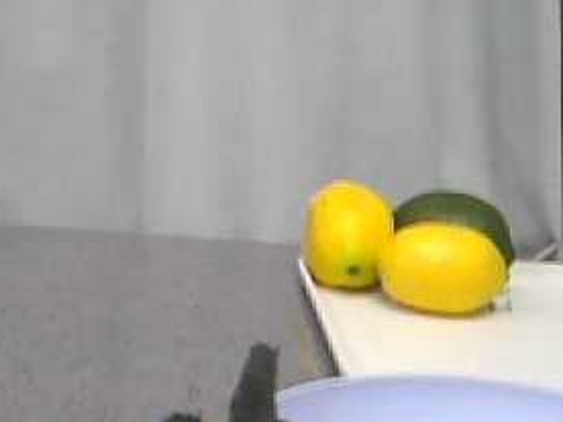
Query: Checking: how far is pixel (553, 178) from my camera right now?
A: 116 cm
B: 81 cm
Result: B
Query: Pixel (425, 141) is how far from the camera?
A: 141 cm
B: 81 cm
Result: B
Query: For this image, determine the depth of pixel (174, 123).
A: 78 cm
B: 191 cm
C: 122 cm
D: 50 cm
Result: A
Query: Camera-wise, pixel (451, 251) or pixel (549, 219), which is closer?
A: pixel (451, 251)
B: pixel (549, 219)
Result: A
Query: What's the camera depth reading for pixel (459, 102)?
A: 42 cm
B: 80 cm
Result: B
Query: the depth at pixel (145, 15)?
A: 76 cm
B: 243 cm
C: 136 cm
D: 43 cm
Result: A
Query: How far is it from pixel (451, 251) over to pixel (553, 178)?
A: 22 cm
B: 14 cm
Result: A
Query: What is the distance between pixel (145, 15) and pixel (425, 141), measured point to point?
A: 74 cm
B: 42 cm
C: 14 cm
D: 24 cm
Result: D
